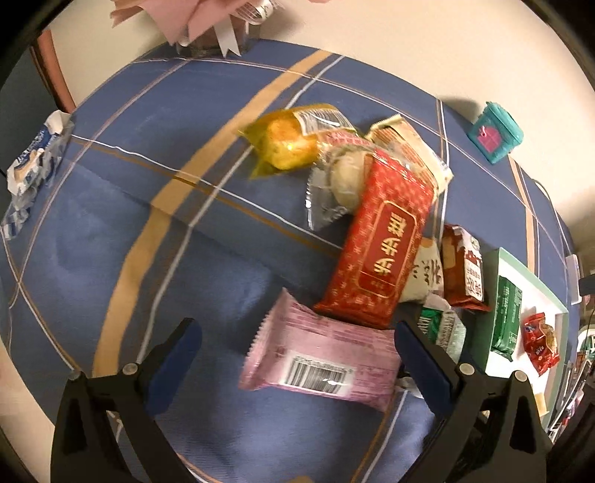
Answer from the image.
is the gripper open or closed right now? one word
open

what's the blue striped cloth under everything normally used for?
covering a table

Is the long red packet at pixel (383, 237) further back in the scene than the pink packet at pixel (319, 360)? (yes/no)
Yes.

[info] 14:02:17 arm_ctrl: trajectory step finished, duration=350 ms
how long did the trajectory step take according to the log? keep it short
350 ms

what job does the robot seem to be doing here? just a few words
picking up packaged snacks

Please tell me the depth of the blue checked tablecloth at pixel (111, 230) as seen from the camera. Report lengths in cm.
Approximately 15.3 centimeters.

